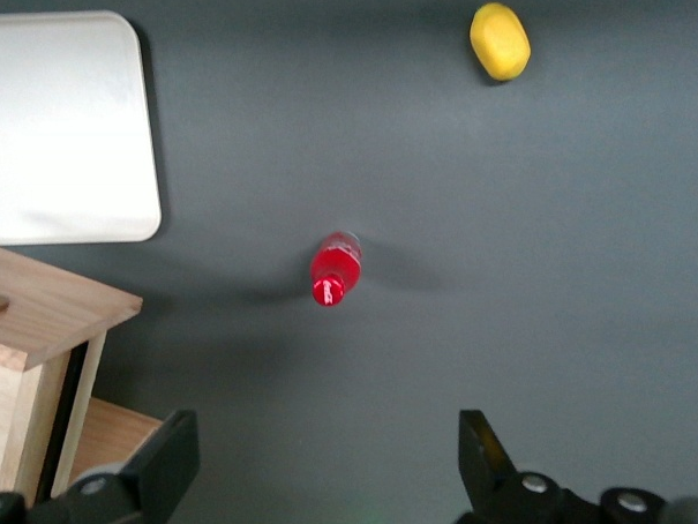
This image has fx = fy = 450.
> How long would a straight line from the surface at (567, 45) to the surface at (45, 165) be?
My estimate is 65.5 centimetres.
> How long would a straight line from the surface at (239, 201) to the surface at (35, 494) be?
My estimate is 36.3 centimetres.
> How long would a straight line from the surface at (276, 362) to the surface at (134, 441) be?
My estimate is 20.7 centimetres.
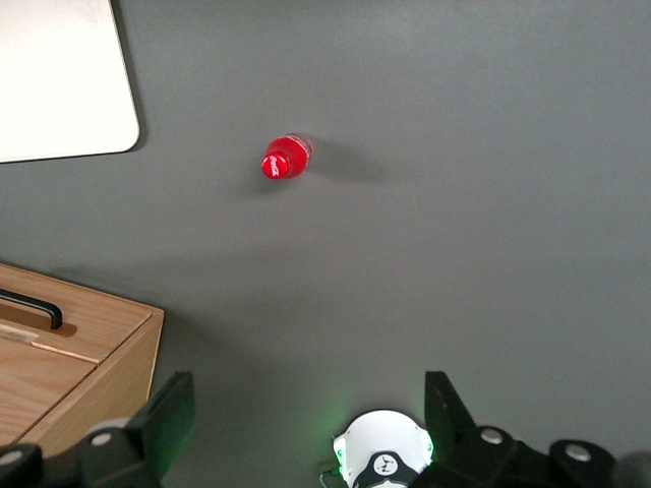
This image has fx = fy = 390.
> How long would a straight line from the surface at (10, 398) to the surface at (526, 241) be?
My estimate is 71.4 centimetres.
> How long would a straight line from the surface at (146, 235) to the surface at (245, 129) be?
My estimate is 24.0 centimetres.
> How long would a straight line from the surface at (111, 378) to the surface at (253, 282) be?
My estimate is 24.4 centimetres.
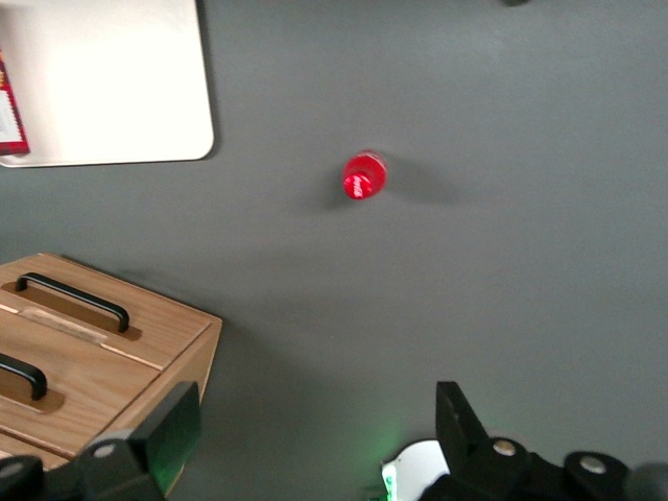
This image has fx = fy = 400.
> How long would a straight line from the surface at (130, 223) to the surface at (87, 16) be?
My estimate is 30.5 centimetres.
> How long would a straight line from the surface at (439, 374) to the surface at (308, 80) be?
My estimate is 50.7 centimetres.
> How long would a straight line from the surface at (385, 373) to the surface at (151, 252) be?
My estimate is 44.5 centimetres.
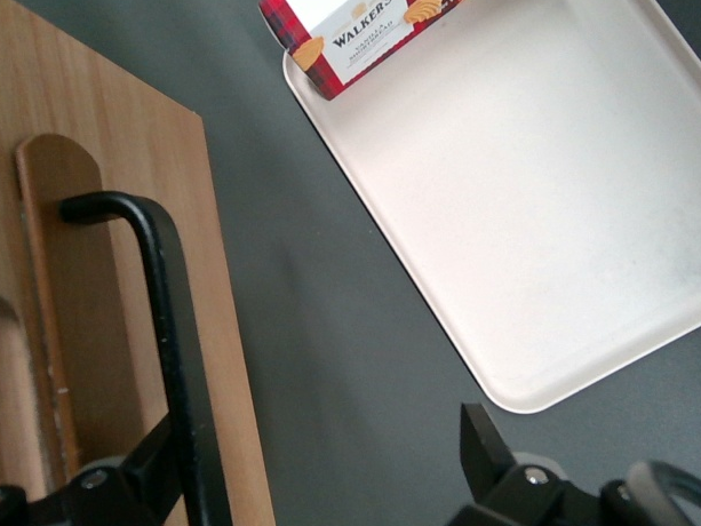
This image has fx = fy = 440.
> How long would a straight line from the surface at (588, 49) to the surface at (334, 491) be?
My estimate is 43.5 centimetres.
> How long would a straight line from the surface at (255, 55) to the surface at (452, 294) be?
My estimate is 28.1 centimetres.
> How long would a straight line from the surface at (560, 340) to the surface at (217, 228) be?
My estimate is 28.2 centimetres.
